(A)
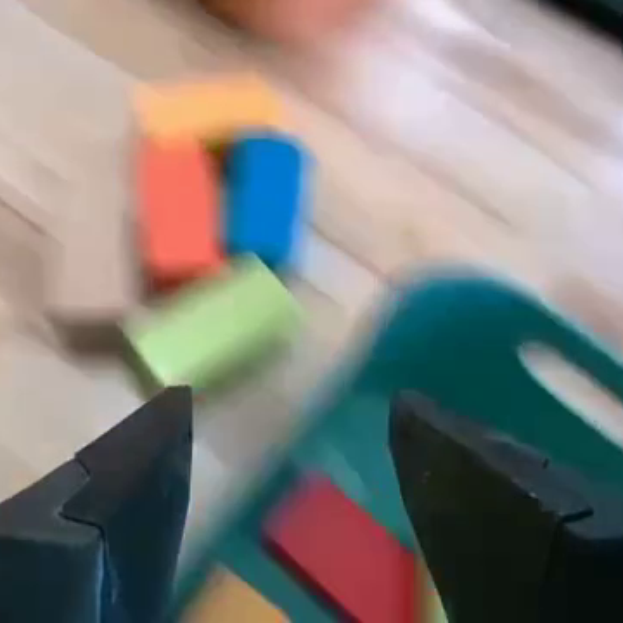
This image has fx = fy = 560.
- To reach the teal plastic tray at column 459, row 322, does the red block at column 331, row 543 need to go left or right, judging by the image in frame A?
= right
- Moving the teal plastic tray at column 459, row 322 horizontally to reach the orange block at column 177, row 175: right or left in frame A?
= left
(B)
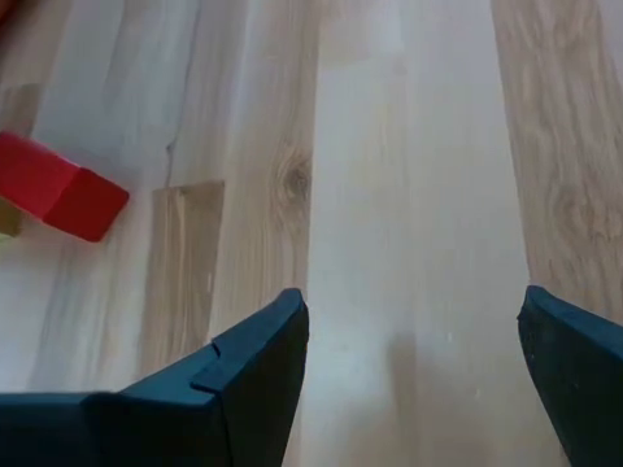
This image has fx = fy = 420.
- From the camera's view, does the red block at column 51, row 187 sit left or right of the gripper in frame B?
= left
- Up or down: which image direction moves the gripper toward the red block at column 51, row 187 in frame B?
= up
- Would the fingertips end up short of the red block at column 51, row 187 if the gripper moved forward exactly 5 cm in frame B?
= Yes.
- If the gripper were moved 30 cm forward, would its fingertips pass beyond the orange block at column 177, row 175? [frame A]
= Yes.
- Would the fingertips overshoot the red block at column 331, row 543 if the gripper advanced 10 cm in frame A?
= Yes.
